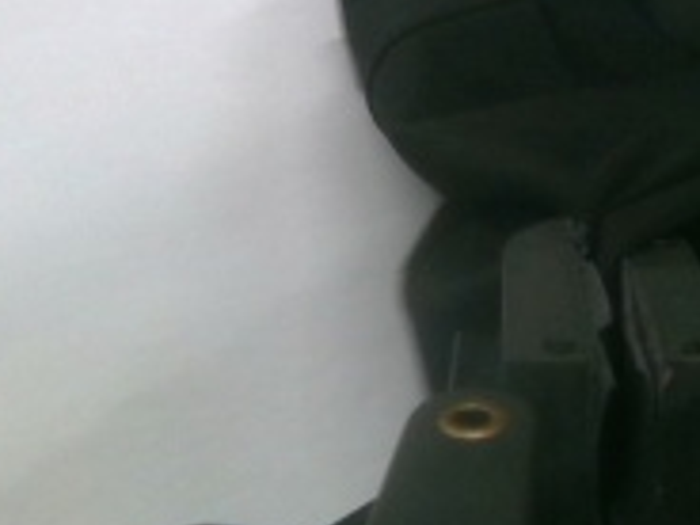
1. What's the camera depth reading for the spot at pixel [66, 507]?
17.5 centimeters
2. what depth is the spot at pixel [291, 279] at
20.5 centimeters
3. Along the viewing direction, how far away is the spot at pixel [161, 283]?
20.5 centimeters
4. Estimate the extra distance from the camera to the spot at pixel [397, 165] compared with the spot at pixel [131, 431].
4.2 centimeters
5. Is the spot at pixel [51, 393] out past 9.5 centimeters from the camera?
yes
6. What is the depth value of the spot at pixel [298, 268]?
20.7 centimeters
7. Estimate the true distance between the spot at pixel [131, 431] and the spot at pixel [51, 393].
1.9 centimeters
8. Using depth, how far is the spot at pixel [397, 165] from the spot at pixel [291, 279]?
4.5 centimeters
